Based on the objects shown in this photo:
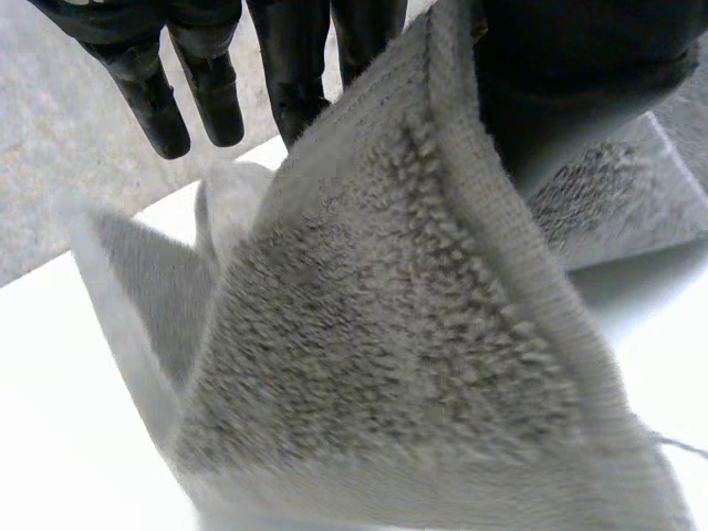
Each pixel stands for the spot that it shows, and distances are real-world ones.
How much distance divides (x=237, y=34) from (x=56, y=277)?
46.5 centimetres

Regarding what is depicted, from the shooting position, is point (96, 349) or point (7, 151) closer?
point (96, 349)

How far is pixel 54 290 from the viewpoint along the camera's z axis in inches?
19.49

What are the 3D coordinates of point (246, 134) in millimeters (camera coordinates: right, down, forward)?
(-188, -233, 747)

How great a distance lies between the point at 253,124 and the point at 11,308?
453 mm

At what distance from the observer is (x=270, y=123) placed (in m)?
0.774

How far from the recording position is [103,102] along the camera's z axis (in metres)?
0.596

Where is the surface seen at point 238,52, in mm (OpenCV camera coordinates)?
(-193, -358, 713)

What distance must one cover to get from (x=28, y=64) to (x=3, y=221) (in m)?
0.198

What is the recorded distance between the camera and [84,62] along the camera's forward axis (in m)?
0.573

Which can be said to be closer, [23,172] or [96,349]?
[96,349]

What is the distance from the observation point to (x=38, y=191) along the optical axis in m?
0.562

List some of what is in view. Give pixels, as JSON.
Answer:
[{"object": "towel", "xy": [387, 333]}]

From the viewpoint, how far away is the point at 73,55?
1.849ft

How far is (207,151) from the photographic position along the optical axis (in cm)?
70.7

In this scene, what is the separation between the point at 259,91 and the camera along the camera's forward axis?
29.48 inches

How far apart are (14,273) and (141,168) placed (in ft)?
0.708
